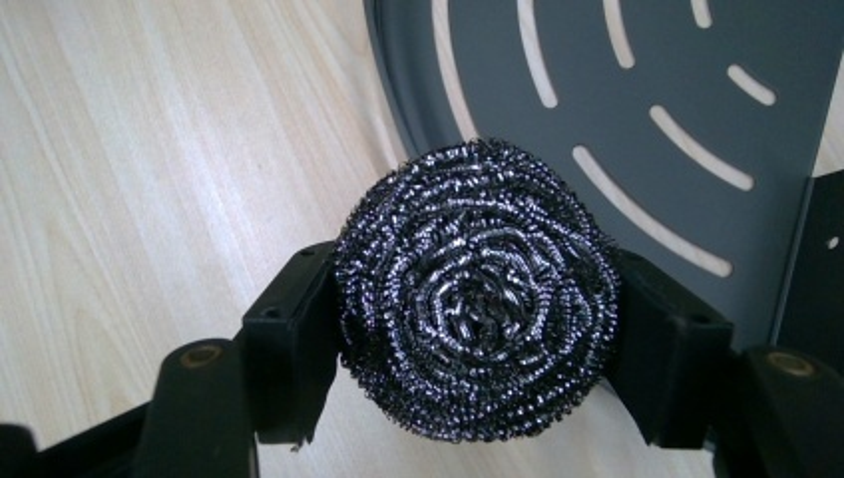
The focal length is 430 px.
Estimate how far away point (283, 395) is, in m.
0.06
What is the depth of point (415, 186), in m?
0.07
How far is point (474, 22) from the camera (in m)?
0.20
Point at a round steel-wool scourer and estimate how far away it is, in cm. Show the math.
Location: (478, 275)
Edges: (466, 145), (490, 439)
Size in pixels = √((490 - 466)² + (439 - 145)²) = 295 px
Actual size ≈ 5.0 cm
Distance from the camera = focal length · actual size / size in pixels = 430 · 5.0 / 295 = 7.3 cm
